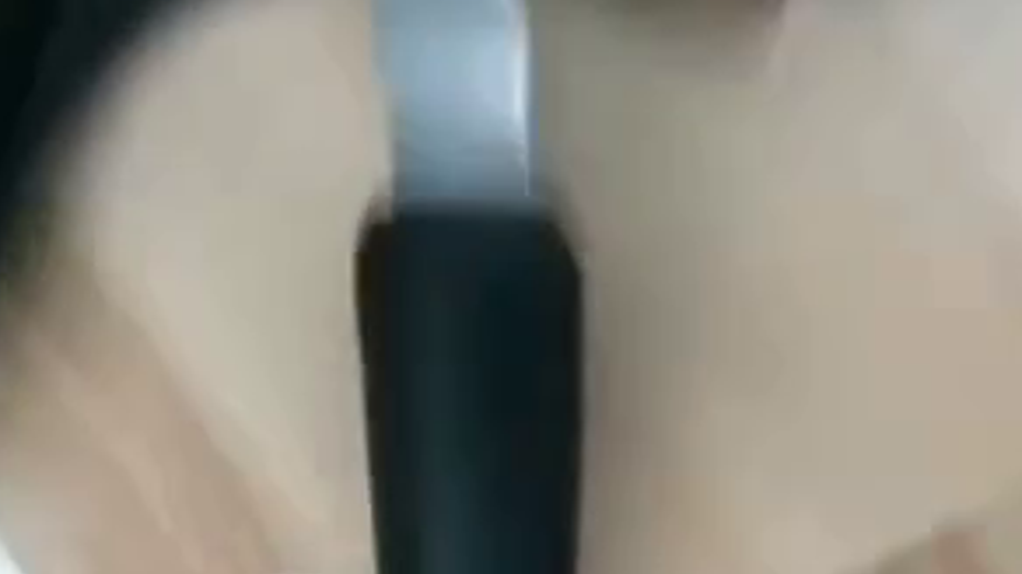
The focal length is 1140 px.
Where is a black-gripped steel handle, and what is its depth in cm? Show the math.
Position in the image: (467, 505)
Edge pixels: (369, 437), (579, 424)
Size in pixels = sqrt((579 - 369)**2 + (437 - 424)**2) = 210 px
Actual size ~ 2.3 cm
Depth = focal length * actual size / size in pixels = 1140 * 2.3 / 210 = 12.5 cm
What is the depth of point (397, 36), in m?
0.118
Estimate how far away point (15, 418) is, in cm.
15.8
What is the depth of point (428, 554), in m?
0.126
